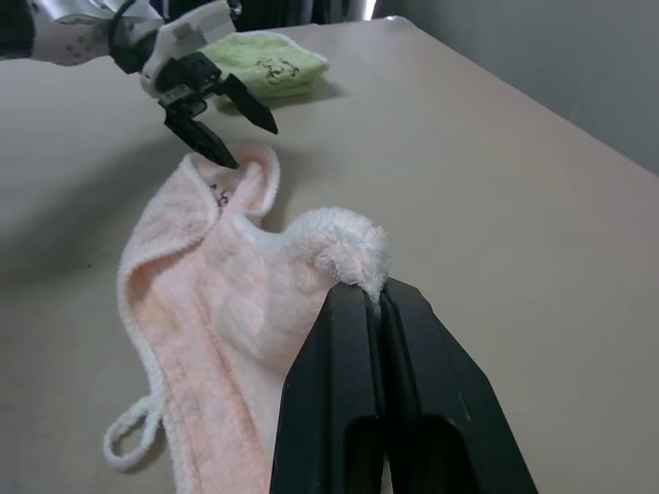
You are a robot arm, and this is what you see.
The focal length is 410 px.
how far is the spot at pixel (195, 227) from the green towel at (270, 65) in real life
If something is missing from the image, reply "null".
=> 29.7 centimeters
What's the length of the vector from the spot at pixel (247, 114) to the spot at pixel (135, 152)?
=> 12.7 centimeters
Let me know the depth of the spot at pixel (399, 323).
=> 7.3 centimeters
